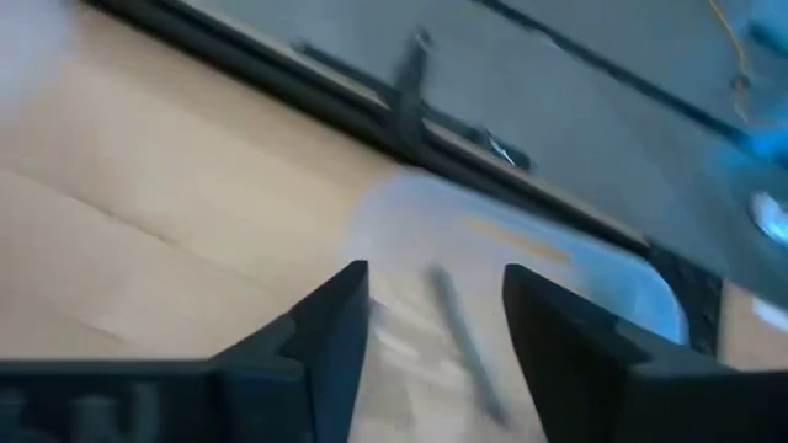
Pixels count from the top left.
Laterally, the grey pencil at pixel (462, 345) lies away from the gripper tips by 2.9 cm to the right.
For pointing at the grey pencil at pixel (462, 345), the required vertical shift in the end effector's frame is down.
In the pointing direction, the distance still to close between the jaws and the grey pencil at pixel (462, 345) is 9.2 cm.
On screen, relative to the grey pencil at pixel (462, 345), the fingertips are higher.
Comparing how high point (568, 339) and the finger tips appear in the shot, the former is lower.
